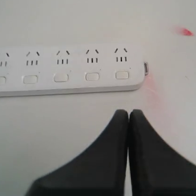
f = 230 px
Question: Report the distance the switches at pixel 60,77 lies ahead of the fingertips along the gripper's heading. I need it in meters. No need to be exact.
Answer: 0.20 meters

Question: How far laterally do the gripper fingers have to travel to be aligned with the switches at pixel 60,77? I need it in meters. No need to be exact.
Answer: Left by 0.09 meters

